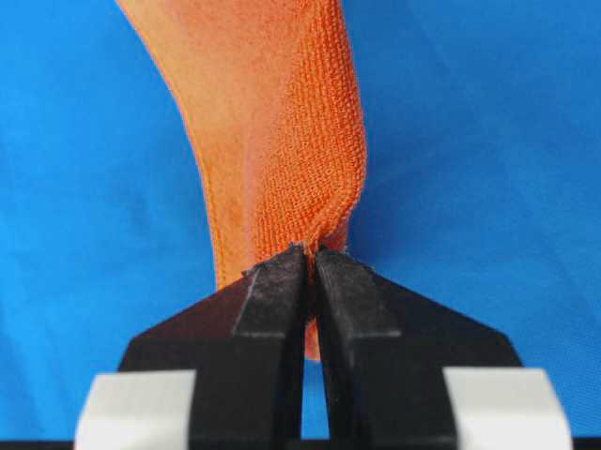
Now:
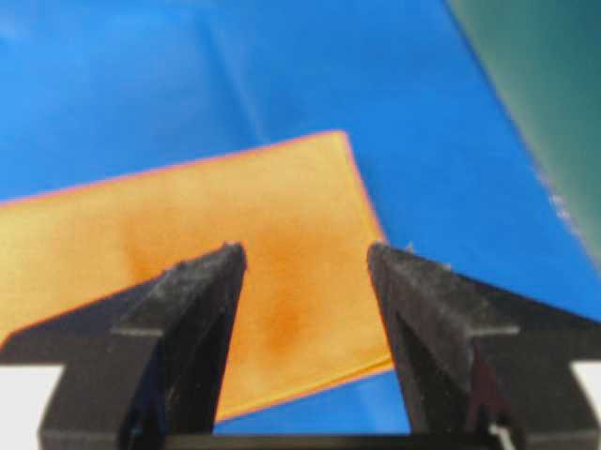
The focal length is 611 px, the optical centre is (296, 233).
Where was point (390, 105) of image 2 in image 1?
out of view
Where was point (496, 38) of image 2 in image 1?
out of view
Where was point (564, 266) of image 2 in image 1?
out of view
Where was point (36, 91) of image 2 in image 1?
out of view
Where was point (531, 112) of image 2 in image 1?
out of view
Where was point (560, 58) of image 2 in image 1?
out of view
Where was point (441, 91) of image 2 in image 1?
out of view
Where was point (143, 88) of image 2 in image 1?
out of view
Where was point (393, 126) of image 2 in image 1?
out of view
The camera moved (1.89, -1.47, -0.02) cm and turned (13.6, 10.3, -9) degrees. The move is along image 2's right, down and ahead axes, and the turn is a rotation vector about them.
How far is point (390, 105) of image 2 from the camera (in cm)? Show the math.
In image 1: out of view, so can't triangulate
Depth by eye ≈ 42.3 cm
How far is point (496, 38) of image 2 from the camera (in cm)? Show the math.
In image 1: out of view, so can't triangulate
Depth by eye ≈ 46.8 cm
